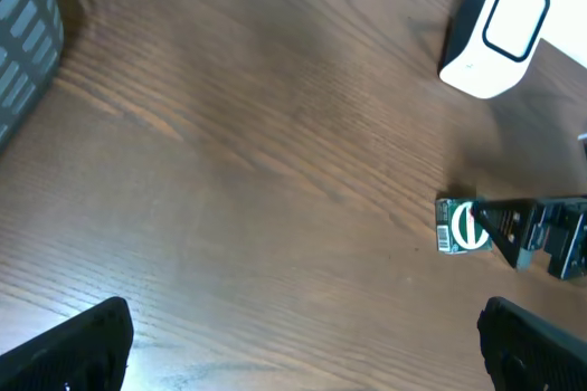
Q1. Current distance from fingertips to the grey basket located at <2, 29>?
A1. 23.3 cm.

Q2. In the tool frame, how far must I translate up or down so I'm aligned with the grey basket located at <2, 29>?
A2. Up by 6.5 cm.

